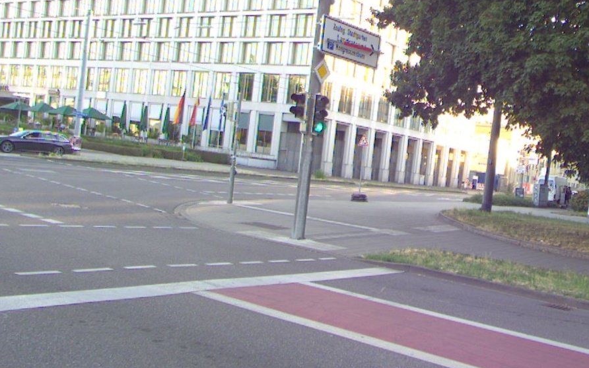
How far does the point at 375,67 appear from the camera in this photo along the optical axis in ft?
50.9

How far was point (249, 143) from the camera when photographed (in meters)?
75.0

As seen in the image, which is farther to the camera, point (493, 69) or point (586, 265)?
point (493, 69)

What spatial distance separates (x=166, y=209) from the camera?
62.2 feet

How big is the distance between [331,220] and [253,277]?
1018cm

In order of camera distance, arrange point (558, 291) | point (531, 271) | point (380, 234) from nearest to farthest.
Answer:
point (558, 291), point (531, 271), point (380, 234)

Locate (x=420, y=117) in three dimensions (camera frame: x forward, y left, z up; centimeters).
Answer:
(1846, -362, 185)

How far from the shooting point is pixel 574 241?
17.5 m

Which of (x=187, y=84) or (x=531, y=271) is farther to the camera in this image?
(x=187, y=84)

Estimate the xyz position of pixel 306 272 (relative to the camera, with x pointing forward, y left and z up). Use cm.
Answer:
(1059, -22, -136)

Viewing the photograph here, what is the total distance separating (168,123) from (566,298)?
239ft

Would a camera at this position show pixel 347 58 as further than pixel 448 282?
Yes

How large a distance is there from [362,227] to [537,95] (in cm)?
654

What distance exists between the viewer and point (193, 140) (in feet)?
236

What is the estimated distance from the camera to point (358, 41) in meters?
15.0

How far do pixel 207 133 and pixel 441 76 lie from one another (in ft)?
209

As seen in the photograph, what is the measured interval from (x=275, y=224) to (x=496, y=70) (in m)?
6.88

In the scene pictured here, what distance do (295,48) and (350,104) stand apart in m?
8.67

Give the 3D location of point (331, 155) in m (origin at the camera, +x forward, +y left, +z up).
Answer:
(72.98, -4.28, 3.06)

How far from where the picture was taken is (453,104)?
17588mm

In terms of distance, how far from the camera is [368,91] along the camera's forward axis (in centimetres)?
7668

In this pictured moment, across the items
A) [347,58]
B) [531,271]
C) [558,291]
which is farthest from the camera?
[347,58]

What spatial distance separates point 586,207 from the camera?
129ft
